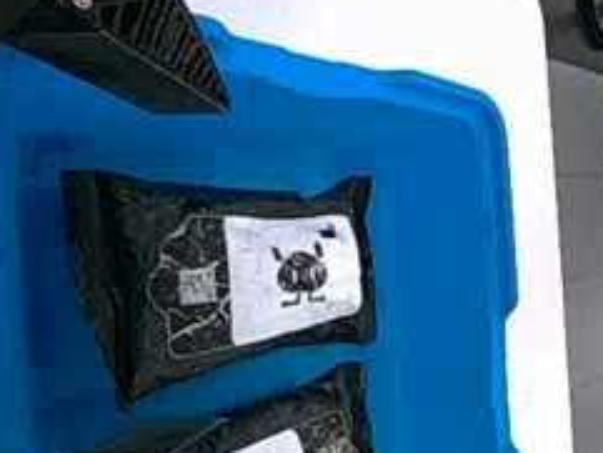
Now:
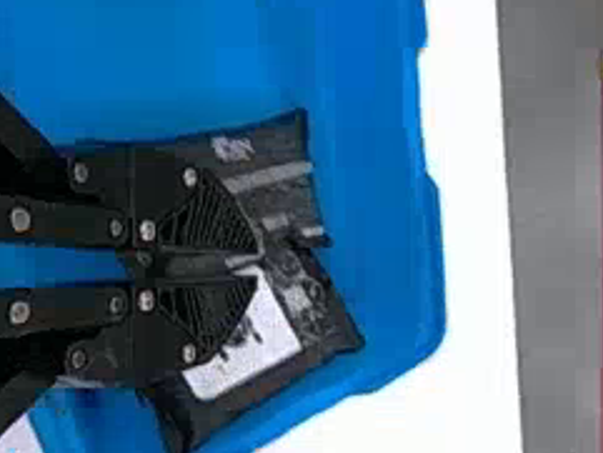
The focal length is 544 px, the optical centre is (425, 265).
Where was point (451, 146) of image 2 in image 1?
[519, 379]
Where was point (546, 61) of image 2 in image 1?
[567, 231]
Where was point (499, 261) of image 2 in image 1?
out of view
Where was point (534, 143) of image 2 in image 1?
hidden
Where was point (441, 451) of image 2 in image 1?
out of view
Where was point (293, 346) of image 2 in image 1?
out of view
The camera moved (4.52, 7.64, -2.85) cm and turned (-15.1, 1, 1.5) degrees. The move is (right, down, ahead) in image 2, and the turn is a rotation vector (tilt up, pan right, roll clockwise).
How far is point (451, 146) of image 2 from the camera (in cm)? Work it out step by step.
Same point in image 1: (519, 379)
Lens distortion: small
Corrected for the turn = (519, 379) rotated by (15.1, -1, -1.5) degrees = (509, 232)
Shift in y = 232 − 146 = 86 px
Pixels from centre = 232 − 265 = -33 px
Depth = (focal length × move down − pixels from centre × move ahead) / shift = (544 × 7.64 − (-33) × (-2.85)) / 86 = (4156.16 − 94.05) / 86 = 4062.11 / 86 = 47.2 cm
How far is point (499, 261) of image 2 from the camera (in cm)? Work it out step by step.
Same point in image 1: out of view, so can't triangulate
Estimated depth ≈ 55.4 cm
